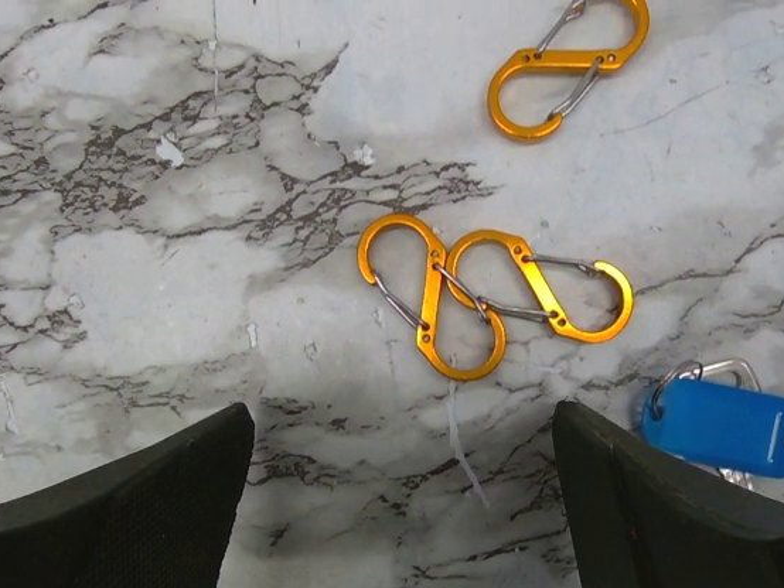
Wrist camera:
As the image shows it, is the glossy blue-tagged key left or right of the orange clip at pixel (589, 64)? Right
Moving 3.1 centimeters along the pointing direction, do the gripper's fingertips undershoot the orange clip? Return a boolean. True
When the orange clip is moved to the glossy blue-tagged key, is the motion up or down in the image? Down
